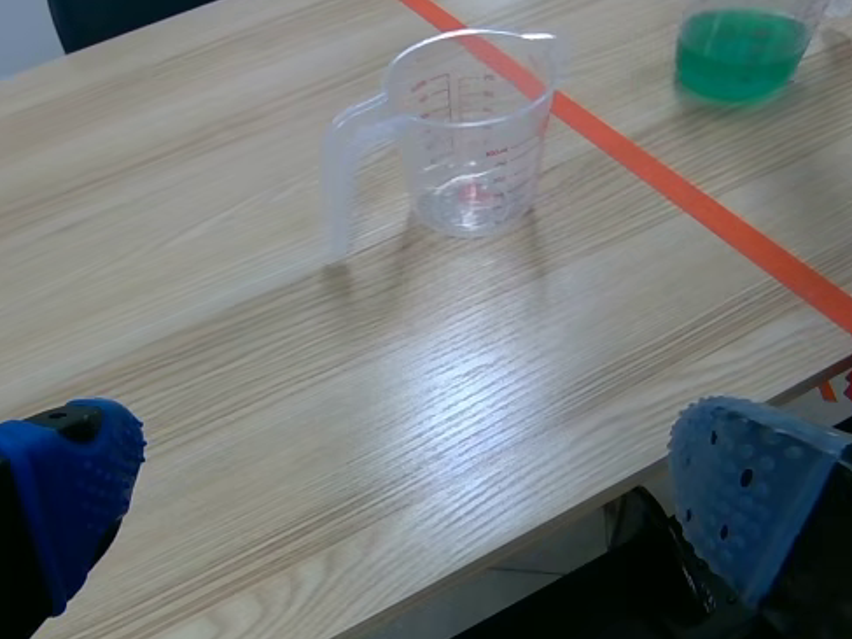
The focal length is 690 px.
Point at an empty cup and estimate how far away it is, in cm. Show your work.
Position in the image: (464, 132)
Edge pixels: (324, 140), (544, 140)
Apparent size = 544 - 324 = 220 px
Real size ≈ 11.6 cm
Depth = focal length · real size / apparent size = 690 · 11.6 / 220 = 36.4 cm
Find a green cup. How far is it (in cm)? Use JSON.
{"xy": [742, 37], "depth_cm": 41.7}
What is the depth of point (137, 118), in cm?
53.8
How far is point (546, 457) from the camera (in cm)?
31.6
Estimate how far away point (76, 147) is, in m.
0.524
